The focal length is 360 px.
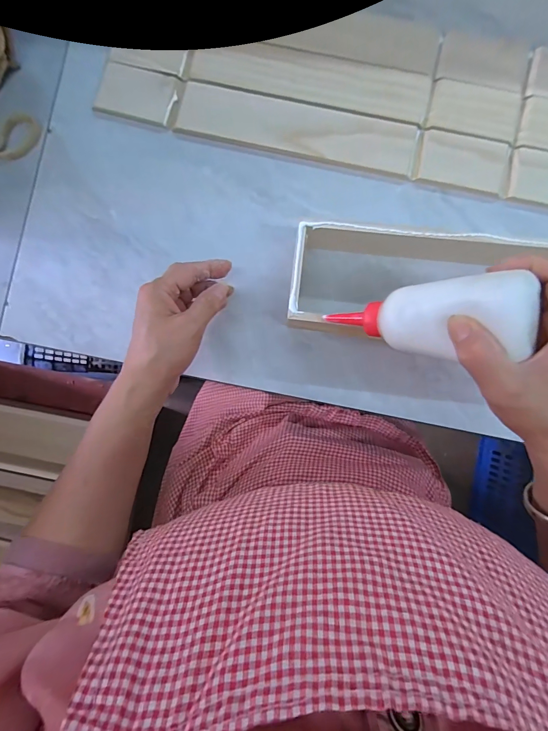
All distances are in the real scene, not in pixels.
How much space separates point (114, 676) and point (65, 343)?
35.6 centimetres

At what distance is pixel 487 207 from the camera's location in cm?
38.9

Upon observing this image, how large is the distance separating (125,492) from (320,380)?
8.58 inches

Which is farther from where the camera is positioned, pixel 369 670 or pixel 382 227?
pixel 382 227

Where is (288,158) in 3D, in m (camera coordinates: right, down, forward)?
(0.016, -0.231, 0.396)

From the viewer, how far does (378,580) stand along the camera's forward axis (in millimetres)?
149

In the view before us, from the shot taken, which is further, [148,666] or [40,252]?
[40,252]

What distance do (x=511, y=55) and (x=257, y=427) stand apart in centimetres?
50.7

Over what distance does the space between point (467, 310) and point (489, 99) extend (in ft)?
1.063

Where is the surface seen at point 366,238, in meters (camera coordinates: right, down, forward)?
(0.103, -0.141, 0.395)

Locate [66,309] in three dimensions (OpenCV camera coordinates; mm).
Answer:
(-237, -64, 406)

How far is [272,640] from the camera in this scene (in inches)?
5.17

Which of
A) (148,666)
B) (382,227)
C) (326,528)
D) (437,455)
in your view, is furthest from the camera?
(437,455)

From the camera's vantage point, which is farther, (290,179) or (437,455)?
(437,455)

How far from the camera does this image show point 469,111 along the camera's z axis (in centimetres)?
39.4

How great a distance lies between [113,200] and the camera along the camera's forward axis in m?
0.411

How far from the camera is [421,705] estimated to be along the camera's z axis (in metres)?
0.111

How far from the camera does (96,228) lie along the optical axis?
16.11 inches

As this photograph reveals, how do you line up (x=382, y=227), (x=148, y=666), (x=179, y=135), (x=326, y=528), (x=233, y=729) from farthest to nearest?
1. (x=179, y=135)
2. (x=382, y=227)
3. (x=326, y=528)
4. (x=148, y=666)
5. (x=233, y=729)

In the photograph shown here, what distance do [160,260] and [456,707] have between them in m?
0.413

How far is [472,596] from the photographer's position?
0.489 ft

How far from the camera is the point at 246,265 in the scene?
398 millimetres

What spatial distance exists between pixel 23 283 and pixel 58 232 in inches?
2.86
